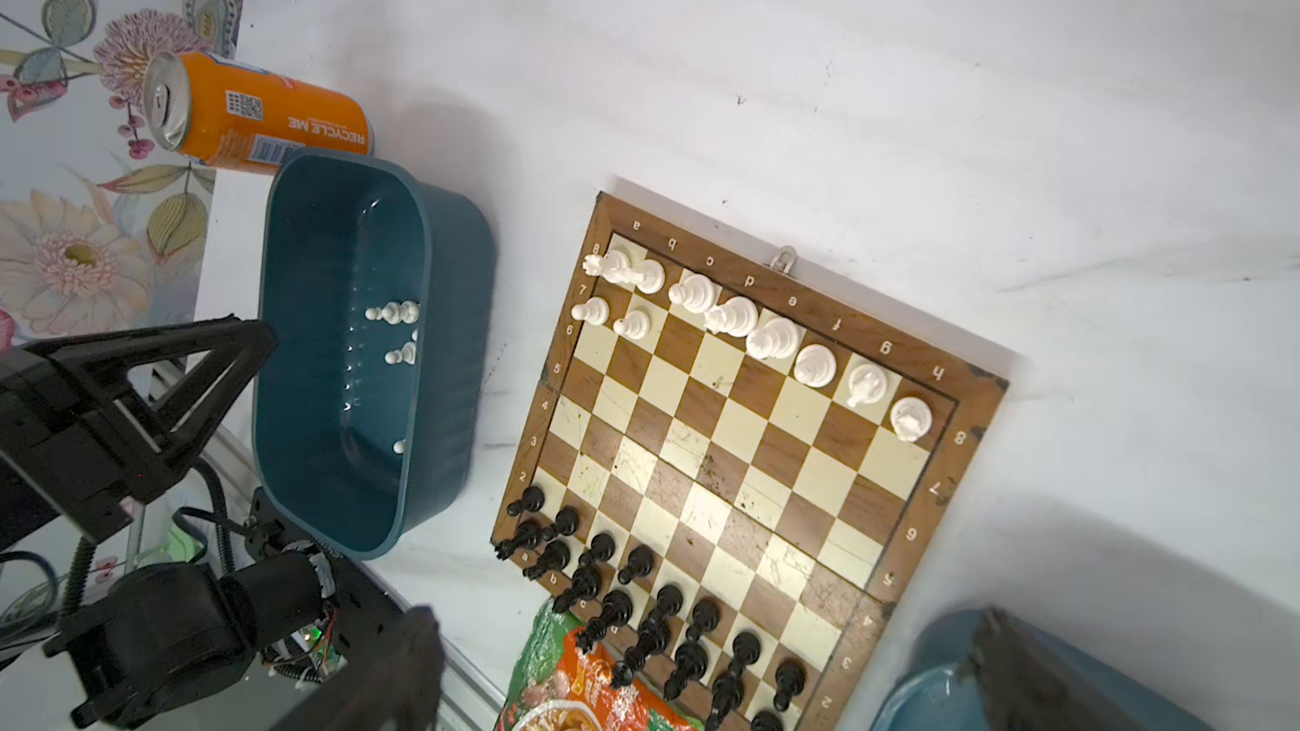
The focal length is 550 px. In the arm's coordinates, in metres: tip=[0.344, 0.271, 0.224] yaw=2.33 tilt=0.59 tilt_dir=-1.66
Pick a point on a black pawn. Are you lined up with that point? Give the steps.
Black pawn: pixel (789, 672)
Where the gripper would land: (857, 421)
Offset right in the image ≈ -0.033 m
Offset up in the image ≈ -0.128 m
Image right, in the arm's axes = (cos(yaw), sin(yaw)) = (cos(2.33), sin(2.33)) = (-0.688, 0.725)
Image up, in the arm's axes = (-sin(yaw), cos(yaw)) = (-0.725, -0.688)
Move = offset right × image right + offset up × image up = -0.033 × (-0.688, 0.725) + (-0.128) × (-0.725, -0.688) = (0.116, 0.064) m
Goal = tip + move = (0.344, 0.271) + (0.116, 0.064) = (0.460, 0.335) m
Length of the move = √(0.116² + 0.064²) = 0.132 m
Lined up (within 0.02 m)? 0.132 ≥ 0.02, so no
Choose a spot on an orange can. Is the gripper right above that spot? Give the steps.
Orange can: pixel (227, 112)
Where the gripper would land: (857, 421)
Offset right in the image ≈ -0.367 m
Offset up in the image ≈ 0.166 m
Image right, in the arm's axes = (cos(yaw), sin(yaw)) = (cos(2.33), sin(2.33)) = (-0.688, 0.725)
Image up, in the arm's axes = (-sin(yaw), cos(yaw)) = (-0.725, -0.688)
Move = offset right × image right + offset up × image up = -0.367 × (-0.688, 0.725) + 0.166 × (-0.725, -0.688) = (0.132, -0.380) m
Goal = tip + move = (0.344, 0.271) + (0.132, -0.380) = (0.476, -0.109) m
Length of the move = √(0.132² + (-0.380)²) = 0.402 m
Lined up (within 0.02 m)? 0.402 ≥ 0.02, so no
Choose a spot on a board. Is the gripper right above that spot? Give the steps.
Board: pixel (708, 460)
Where the gripper would land: (857, 421)
Offset right in the image ≈ -0.081 m
Offset up in the image ≈ -0.027 m
Image right, in the arm's axes = (cos(yaw), sin(yaw)) = (cos(2.33), sin(2.33)) = (-0.688, 0.725)
Image up, in the arm's axes = (-sin(yaw), cos(yaw)) = (-0.725, -0.688)
Move = offset right × image right + offset up × image up = -0.081 × (-0.688, 0.725) + (-0.027) × (-0.725, -0.688) = (0.075, -0.040) m
Goal = tip + move = (0.344, 0.271) + (0.075, -0.040) = (0.419, 0.231) m
Length of the move = √(0.075² + (-0.040)²) = 0.085 m
Lined up (within 0.02 m)? 0.085 ≥ 0.02, so no
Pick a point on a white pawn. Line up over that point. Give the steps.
White pawn: pixel (589, 311)
Where the gripper would land: (857, 421)
Offset right in the image ≈ -0.153 m
Offset up in the image ≈ 0.052 m
Image right, in the arm's axes = (cos(yaw), sin(yaw)) = (cos(2.33), sin(2.33)) = (-0.688, 0.725)
Image up, in the arm's axes = (-sin(yaw), cos(yaw)) = (-0.725, -0.688)
Move = offset right × image right + offset up × image up = -0.153 × (-0.688, 0.725) + 0.052 × (-0.725, -0.688) = (0.068, -0.147) m
Goal = tip + move = (0.344, 0.271) + (0.068, -0.147) = (0.412, 0.124) m
Length of the move = √(0.068² + (-0.147)²) = 0.162 m
Already lined up (within 0.02 m)? 0.162 ≥ 0.02, so no
